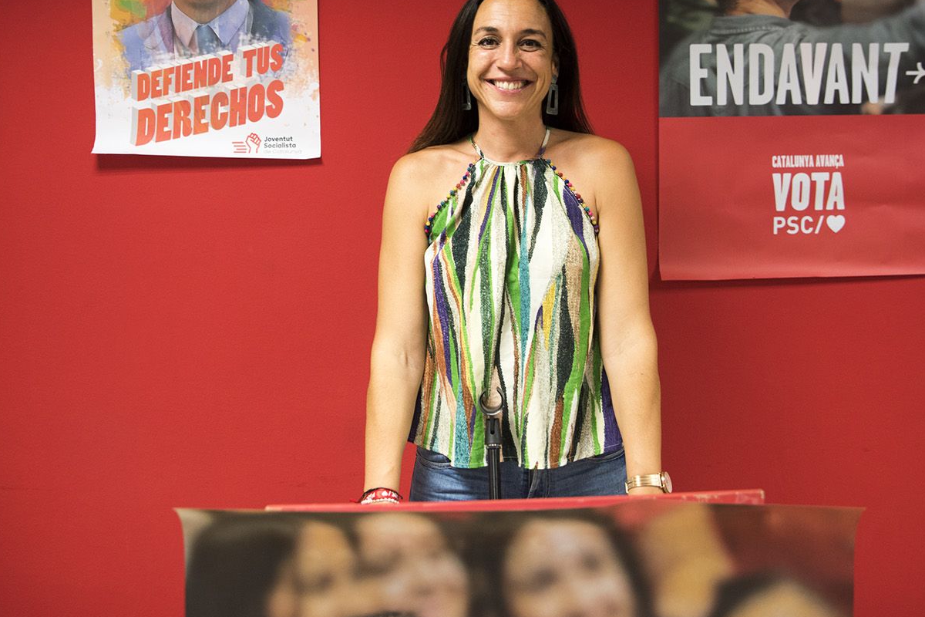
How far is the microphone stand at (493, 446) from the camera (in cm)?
153.1
